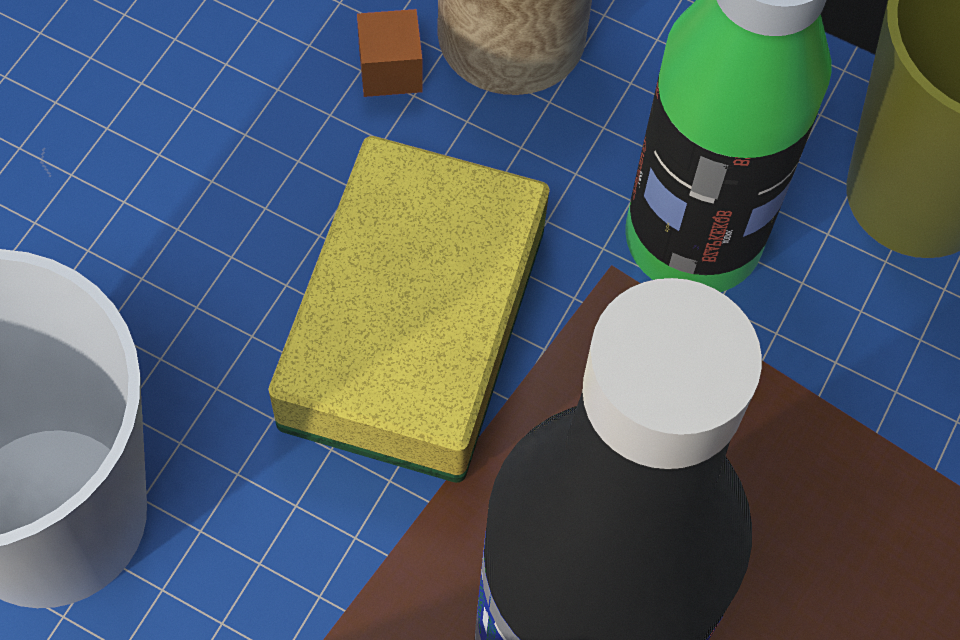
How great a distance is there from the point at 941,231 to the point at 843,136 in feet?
0.20

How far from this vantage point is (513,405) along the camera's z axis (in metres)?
0.54

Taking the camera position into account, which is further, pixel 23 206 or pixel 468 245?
pixel 23 206

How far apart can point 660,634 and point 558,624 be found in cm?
2.2

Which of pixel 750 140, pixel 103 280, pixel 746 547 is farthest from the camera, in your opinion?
pixel 103 280

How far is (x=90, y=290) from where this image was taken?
17.41 inches

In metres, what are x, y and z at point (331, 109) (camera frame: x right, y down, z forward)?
(-0.052, -0.074, 0.582)

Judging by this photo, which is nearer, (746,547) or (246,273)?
(746,547)

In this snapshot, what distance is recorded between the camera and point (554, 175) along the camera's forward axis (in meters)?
0.57

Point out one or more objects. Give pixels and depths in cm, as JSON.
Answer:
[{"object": "bottle", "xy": [630, 482], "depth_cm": 31.0}, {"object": "sponge", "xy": [410, 309], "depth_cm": 51.5}]

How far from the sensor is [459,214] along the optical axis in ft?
1.74

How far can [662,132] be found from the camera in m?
0.49

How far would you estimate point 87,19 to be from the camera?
595 mm

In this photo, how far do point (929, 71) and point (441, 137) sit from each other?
16.6cm

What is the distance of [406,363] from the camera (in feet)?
1.66

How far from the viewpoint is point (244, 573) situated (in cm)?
51.0

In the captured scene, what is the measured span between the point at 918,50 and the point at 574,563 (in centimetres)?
26.9

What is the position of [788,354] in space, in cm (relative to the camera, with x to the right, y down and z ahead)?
(10.2, 1.1, 54.7)
